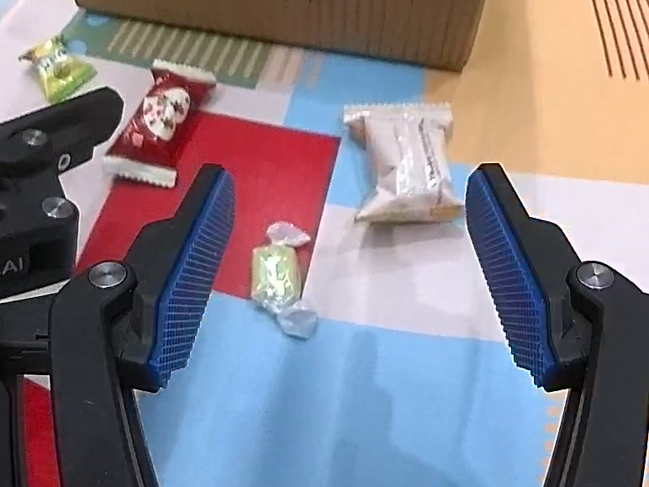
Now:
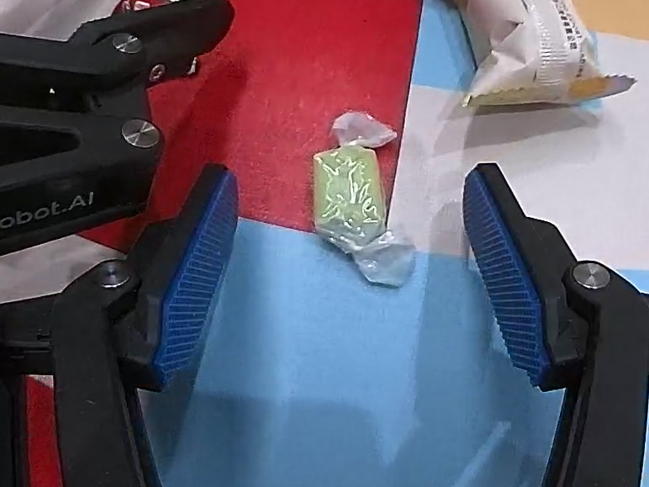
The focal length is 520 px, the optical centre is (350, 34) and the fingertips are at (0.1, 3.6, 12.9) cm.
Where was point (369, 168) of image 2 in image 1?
[290, 260]
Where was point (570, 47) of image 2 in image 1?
[431, 184]
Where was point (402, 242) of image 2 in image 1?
[310, 309]
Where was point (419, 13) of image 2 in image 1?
[336, 151]
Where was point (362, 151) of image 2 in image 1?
[286, 248]
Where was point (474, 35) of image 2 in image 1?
[370, 171]
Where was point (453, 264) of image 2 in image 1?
[346, 327]
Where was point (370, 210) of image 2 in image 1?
[289, 288]
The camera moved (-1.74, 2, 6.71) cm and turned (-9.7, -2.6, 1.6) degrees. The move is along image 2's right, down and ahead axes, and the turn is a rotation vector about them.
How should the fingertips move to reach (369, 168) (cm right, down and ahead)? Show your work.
In image 1: (290, 260)
Lens distortion: too large to triangulate
Depth by eye: about 13.0 cm
Right of the camera = (x - centre x) * depth / focal length = (369 - 350) * 13.0 / 520 = 0.5 cm
Down from the camera = (y - centre y) * depth / focal length = (168 - 34) * 13.0 / 520 = 3.4 cm
Offset = (right, down, depth) - fingertips = (0.5, 3.4, 13.0) - (0.1, 3.6, 12.9) = (0.4, -0.2, 0.1) cm
Between the fingers? yes
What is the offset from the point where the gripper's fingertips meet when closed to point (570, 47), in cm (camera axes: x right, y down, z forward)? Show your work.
In image 1: (431, 184)
Lens distortion: too large to triangulate
Depth by eye: about 12.9 cm
Right of the camera: about 5.8 cm
Down from the camera: about 0.4 cm
Offset = (right, down, depth) - fingertips = (5.8, 0.4, 12.9) - (0.1, 3.6, 12.9) = (5.7, -3.2, 0.0) cm
Between the fingers? no
